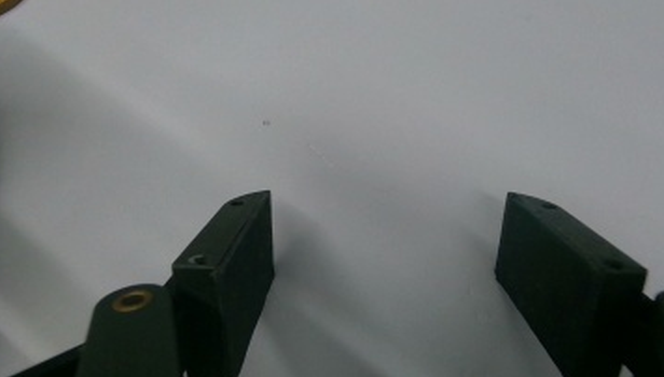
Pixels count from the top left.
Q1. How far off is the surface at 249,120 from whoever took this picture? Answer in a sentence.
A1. The surface at 249,120 has a depth from the camera of 0.130 meters.

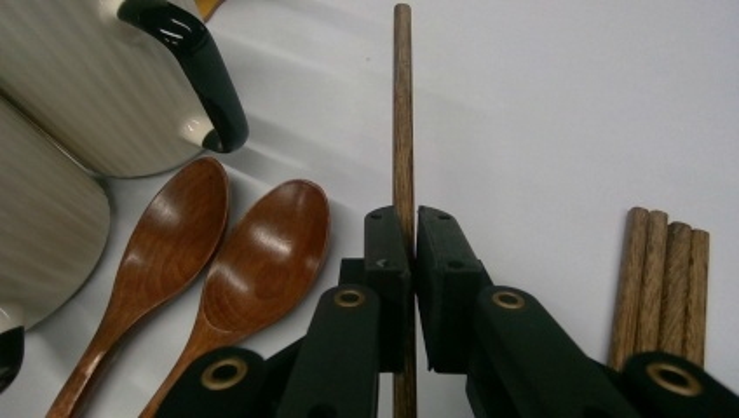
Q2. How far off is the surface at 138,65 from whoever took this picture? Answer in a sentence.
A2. The surface at 138,65 has a depth from the camera of 0.138 meters.

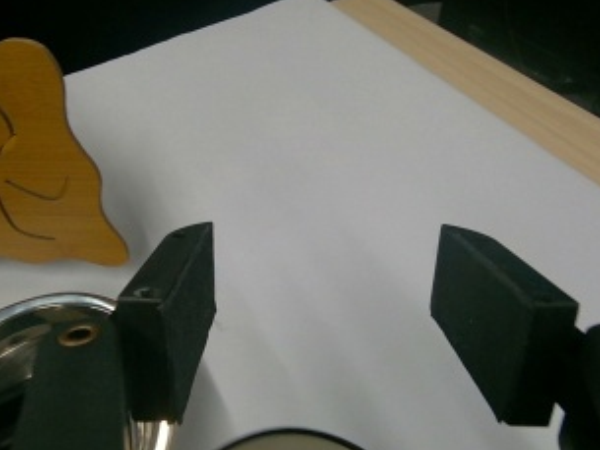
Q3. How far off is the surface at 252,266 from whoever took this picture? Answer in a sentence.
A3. The surface at 252,266 has a depth from the camera of 0.286 meters.

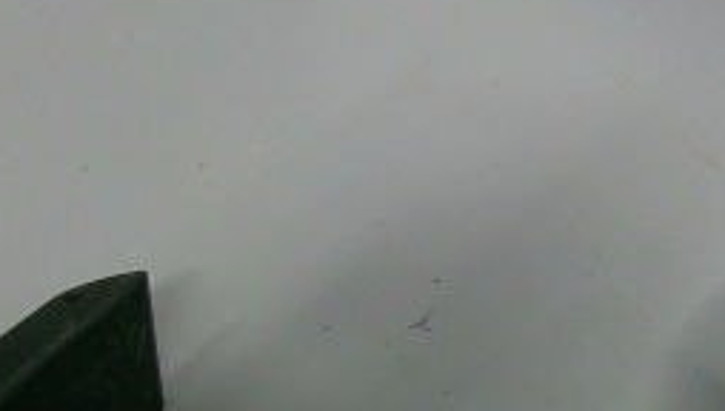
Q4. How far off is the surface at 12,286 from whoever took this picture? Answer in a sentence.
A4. The surface at 12,286 has a depth from the camera of 0.111 meters.

